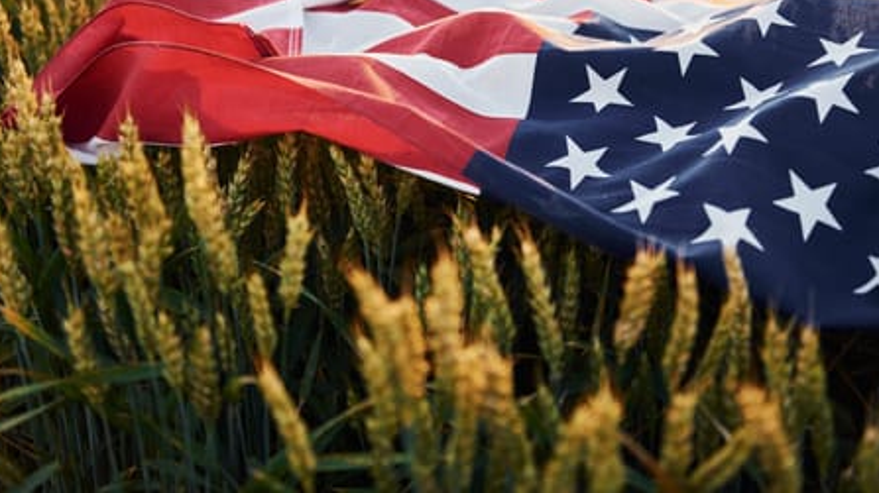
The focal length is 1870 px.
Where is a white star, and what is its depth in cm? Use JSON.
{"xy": [809, 205], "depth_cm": 133.6}
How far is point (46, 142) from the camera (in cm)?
122.5
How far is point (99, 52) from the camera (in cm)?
152.1
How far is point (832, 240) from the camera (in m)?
1.31
